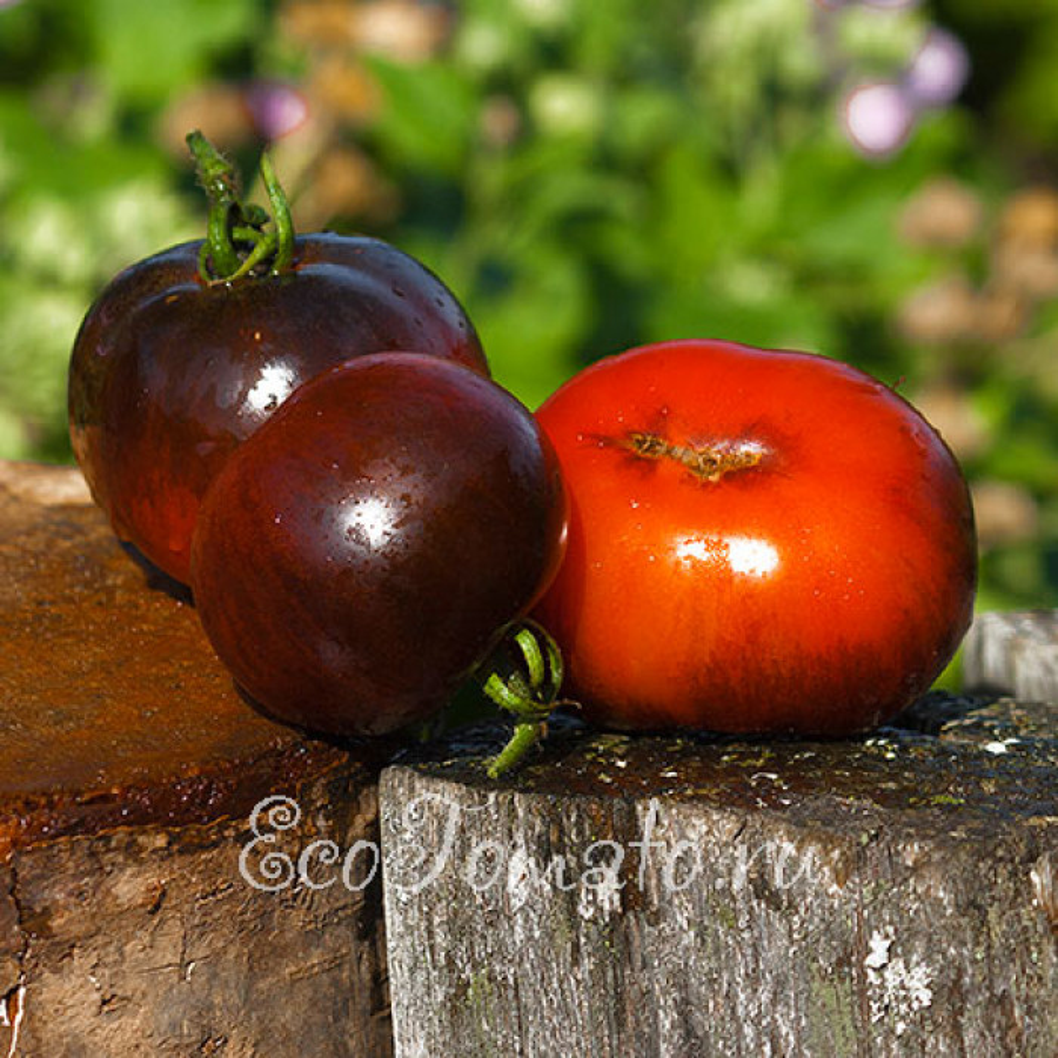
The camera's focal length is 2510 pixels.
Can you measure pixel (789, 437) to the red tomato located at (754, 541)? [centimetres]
2.3 cm
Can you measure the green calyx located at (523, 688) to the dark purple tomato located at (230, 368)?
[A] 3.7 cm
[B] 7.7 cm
B
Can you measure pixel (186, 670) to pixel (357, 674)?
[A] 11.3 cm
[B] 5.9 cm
B
